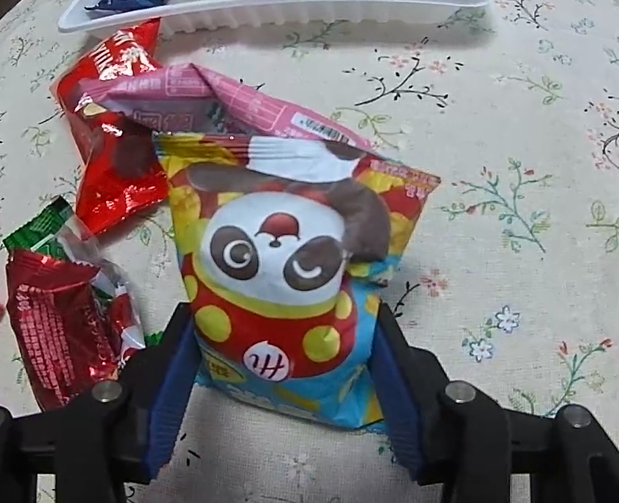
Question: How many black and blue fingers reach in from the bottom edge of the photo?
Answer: There are two fingers.

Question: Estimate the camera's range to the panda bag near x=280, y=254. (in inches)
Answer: 3.7

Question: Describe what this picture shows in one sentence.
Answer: A gripper is positioned around a colorful packet with a cartoon panda on it, with other shiny packets and a white tray nearby on a floral cloth.

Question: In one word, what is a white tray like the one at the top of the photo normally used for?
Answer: Holding

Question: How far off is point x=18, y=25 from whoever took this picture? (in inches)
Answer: 10.7

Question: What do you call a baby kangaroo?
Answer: A baby kangaroo is called a joey.

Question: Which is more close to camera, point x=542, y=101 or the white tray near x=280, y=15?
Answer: point x=542, y=101

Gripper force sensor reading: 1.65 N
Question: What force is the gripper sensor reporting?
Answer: 1.65 N

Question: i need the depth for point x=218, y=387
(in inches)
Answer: 4.9

